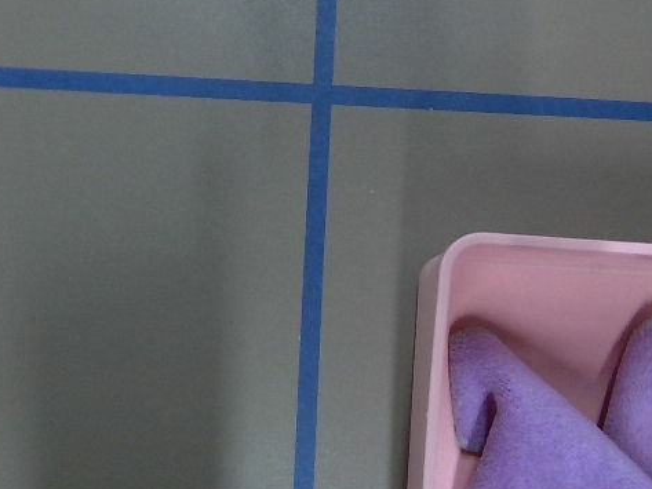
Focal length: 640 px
Question: Depth reading at the point at column 576, row 148?
Answer: It's roughly 12.8 inches from the lens.

Question: what's the real distance the point at column 40, row 88 to the point at column 69, row 376
Answer: Estimated: 5.6 inches.

Question: i need the depth for the point at column 512, row 378
Answer: About 11.1 inches from the camera.

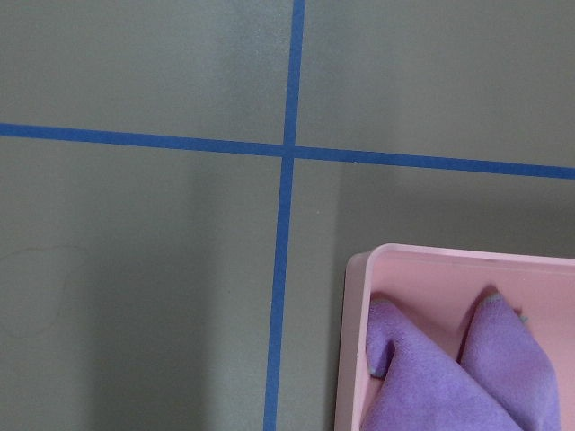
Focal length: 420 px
Question: Depth reading at the point at column 541, row 277?
Answer: It's roughly 13.6 inches from the lens.

Question: what's the real distance the point at column 371, row 80 to the point at column 476, row 385
Answer: Estimated: 9.6 inches.

Question: i need the depth for the point at column 234, row 399
Answer: About 13.0 inches from the camera.

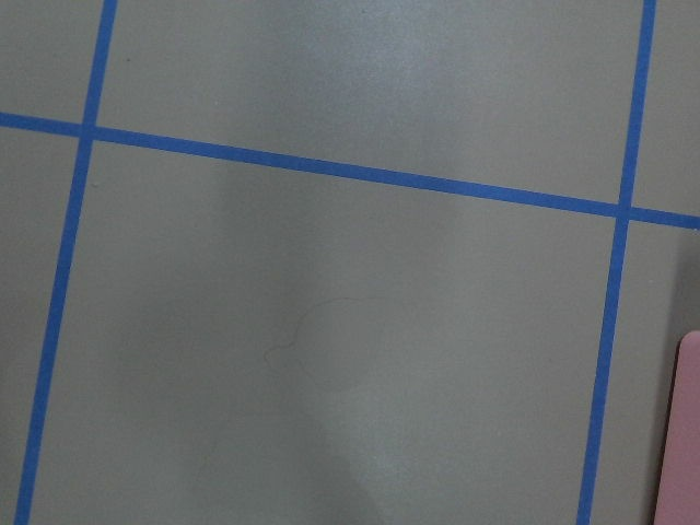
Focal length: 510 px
Question: Depth reading at the point at column 392, row 41?
Answer: It's roughly 14.7 inches from the lens.

Question: what's the real distance the point at column 392, row 41 to the point at column 200, row 496
Answer: Estimated: 14.1 inches.

Question: i need the depth for the point at column 433, row 329
Answer: About 14.6 inches from the camera.

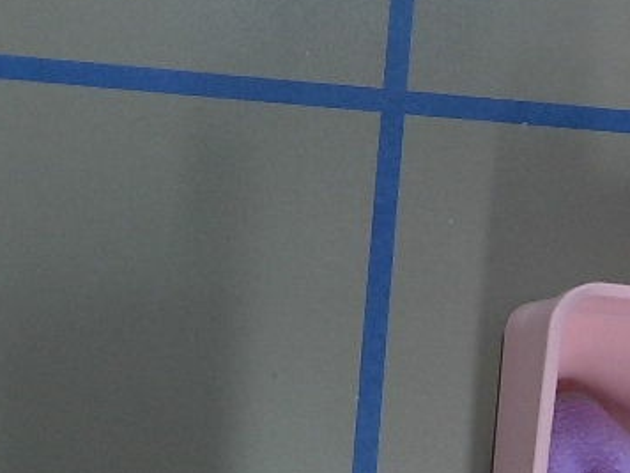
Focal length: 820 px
Question: Depth reading at the point at column 253, row 34?
Answer: It's roughly 13.5 inches from the lens.

Question: what's the real distance the point at column 499, row 466 to the point at column 190, row 172
Answer: Estimated: 6.8 inches.

Question: i need the depth for the point at column 43, row 105
Answer: About 13.6 inches from the camera.

